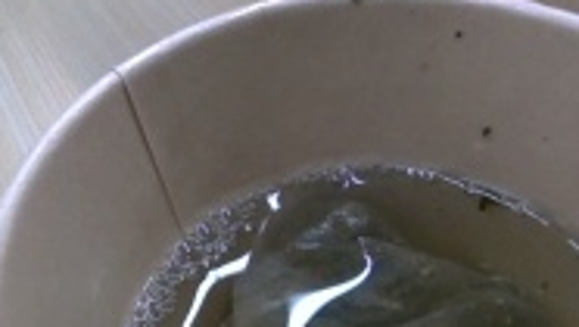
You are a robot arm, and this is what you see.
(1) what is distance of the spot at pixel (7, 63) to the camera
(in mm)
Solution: 234 mm or so.
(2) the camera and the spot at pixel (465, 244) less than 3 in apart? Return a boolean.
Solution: False
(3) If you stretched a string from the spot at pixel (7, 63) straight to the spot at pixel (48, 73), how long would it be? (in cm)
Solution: 1.8 cm or so.
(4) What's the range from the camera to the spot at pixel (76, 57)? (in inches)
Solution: The depth is 9.2 in.
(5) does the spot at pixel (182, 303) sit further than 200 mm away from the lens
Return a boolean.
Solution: False
